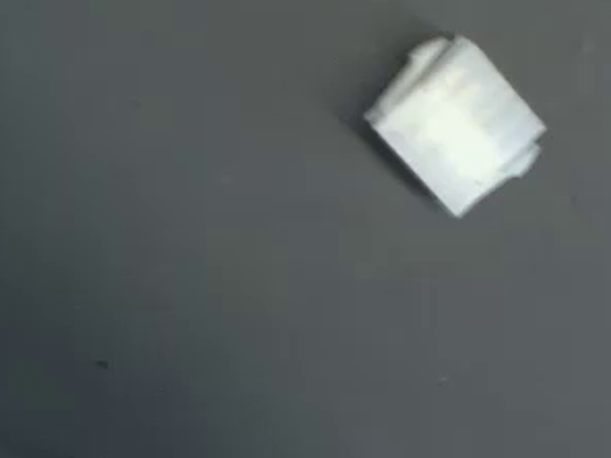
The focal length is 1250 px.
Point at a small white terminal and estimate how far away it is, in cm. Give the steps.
Position in the image: (457, 128)
Edges: (403, 64), (509, 180)
Size in the image = √((509 - 403)² + (180 - 64)²) = 157 px
Actual size ≈ 3.0 cm
Depth = focal length × actual size / size in the image = 1250 × 3.0 / 157 = 23.9 cm
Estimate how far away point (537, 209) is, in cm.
25.4
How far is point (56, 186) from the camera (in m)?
0.235
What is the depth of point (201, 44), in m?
0.232
